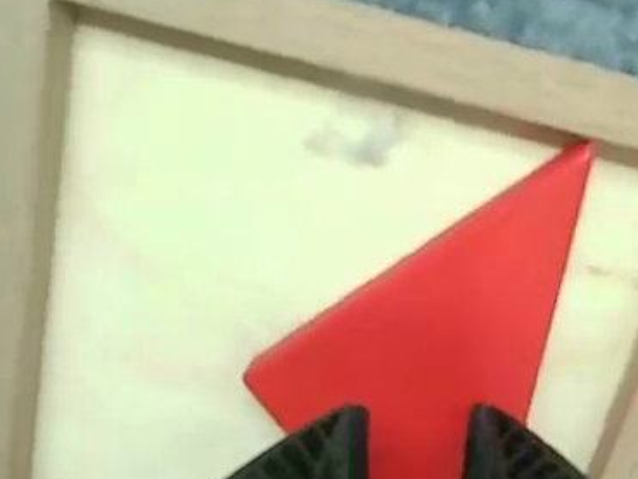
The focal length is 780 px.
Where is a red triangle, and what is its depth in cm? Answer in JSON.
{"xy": [452, 338], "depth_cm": 12.7}
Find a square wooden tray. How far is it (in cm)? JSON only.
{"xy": [4, 215], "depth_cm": 12.4}
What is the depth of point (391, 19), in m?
0.11
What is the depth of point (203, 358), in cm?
13.8
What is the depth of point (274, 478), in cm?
10.4
